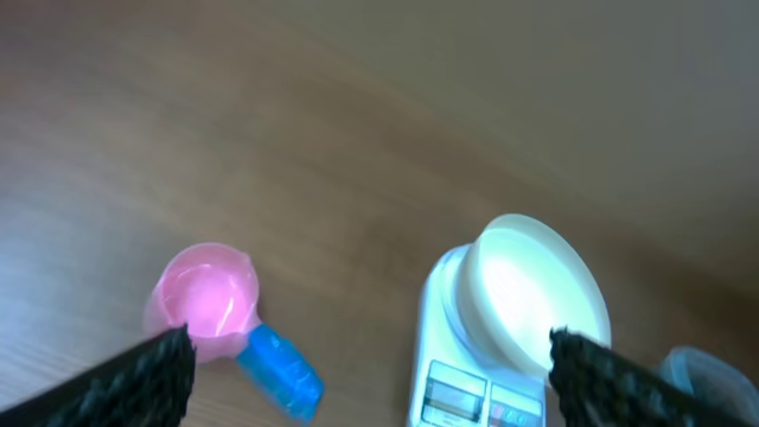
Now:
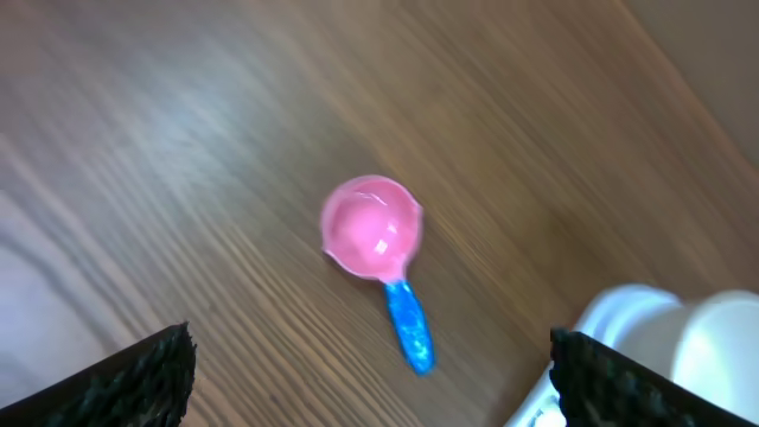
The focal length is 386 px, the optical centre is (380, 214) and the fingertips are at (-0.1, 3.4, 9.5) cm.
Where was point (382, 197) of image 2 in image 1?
[211, 262]
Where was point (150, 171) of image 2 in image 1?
out of view
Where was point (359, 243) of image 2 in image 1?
[210, 314]
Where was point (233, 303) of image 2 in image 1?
out of view
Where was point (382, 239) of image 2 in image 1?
[231, 298]
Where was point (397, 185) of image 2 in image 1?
[217, 245]
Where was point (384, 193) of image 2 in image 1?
[210, 257]
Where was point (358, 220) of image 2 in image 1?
[200, 293]
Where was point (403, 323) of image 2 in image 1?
[276, 362]
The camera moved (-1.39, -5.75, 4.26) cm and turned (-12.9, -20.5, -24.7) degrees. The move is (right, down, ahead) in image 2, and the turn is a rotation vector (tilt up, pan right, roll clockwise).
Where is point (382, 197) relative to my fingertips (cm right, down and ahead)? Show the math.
Same point in image 1: (211, 262)
Lens distortion: small
Without the rotation = (211, 262) rotated by (12.9, 20.5, 24.7) degrees = (368, 135)
Shift in y = 135 - 197 = -62 px
Pixels from centre = 135 - 214 = -79 px
Depth = (focal length * move down - pixels from centre * move ahead) / shift = (386 * (-5.75) - (-79) * 4.26) / (-62) = (-2219.5 - (-336.54)) / (-62) = -1882.96 / (-62) = 30.4 cm
Right of the camera = (x - centre x) * depth / focal length = (382 - 380) * 30.4 / 386 = 0.2 cm
Down from the camera = (y - centre y) * depth / focal length = (197 - 214) * 30.4 / 386 = -1.3 cm
Offset = (right, down, depth) - fingertips = (0.2, -1.3, 30.4) - (-0.1, 3.4, 9.5) = (0.3, -4.7, 20.9) cm
Between the fingers? no
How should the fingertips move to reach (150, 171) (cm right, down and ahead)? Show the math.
Same point in image 1: out of view, so can't triangulate
Depth by eye: about 27.5 cm
Right of the camera: about -16.6 cm
Down from the camera: about -3.1 cm
Offset = (right, down, depth) - fingertips = (-16.6, -3.1, 27.5) - (-0.1, 3.4, 9.5) = (-16.5, -6.5, 18.0) cm
Between the fingers? no
